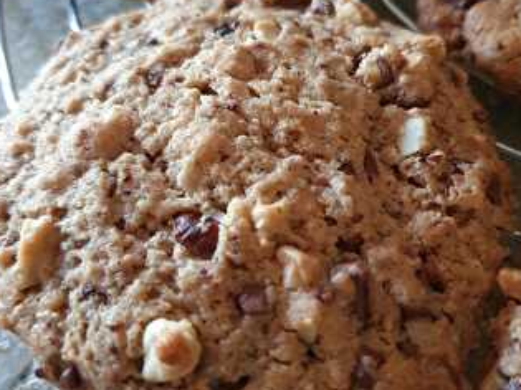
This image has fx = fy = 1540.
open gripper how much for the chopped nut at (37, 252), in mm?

6 millimeters.

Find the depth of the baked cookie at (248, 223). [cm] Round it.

22 centimeters.

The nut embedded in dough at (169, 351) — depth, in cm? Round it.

21 centimeters.

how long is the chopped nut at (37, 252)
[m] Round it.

0.01 meters.

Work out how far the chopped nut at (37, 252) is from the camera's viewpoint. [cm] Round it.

22 centimeters.

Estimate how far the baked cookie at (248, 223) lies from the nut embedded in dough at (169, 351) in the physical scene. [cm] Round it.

2 centimeters.

